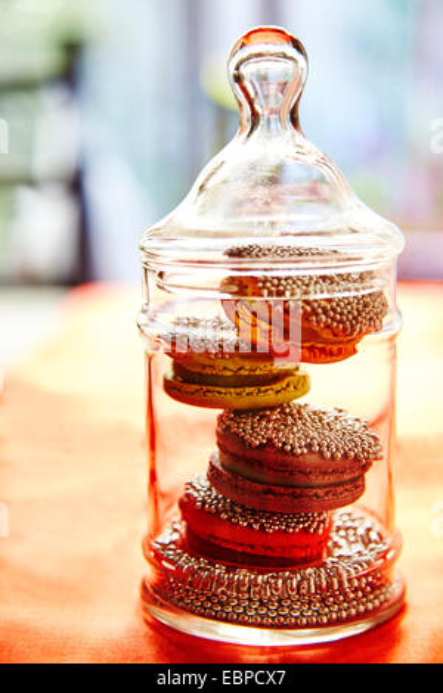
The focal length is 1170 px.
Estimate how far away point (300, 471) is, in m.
0.337
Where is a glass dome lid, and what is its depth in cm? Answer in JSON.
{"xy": [270, 180], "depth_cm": 35.8}
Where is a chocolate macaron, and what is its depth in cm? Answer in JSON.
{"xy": [293, 457], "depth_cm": 33.8}
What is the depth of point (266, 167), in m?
0.359
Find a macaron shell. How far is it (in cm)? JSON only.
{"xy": [284, 493], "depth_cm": 33.9}
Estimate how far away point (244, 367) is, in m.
0.341
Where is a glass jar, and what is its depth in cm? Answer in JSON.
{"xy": [272, 385], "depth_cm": 34.7}
